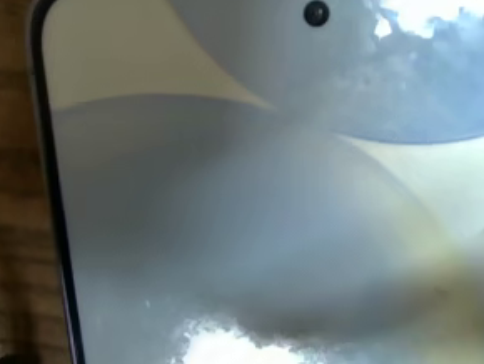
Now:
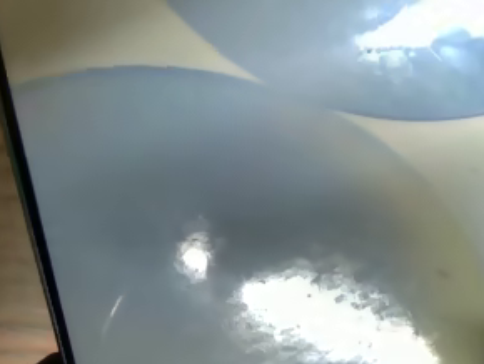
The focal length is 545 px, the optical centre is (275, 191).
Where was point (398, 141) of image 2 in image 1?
moved
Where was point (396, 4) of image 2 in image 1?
moved
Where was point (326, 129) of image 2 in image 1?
moved
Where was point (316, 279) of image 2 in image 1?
moved
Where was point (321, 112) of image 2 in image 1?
moved
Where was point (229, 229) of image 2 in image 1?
moved
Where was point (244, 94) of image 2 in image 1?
moved
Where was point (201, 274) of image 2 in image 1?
moved
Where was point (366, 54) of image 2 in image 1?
moved
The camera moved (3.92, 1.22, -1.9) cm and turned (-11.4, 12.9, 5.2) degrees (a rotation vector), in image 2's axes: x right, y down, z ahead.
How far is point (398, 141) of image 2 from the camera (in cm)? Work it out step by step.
In image 1: it moved, so can't triangulate
Depth by eye ≈ 6.8 cm
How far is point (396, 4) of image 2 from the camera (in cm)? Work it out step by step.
In image 1: it moved, so can't triangulate
Depth by eye ≈ 6.2 cm
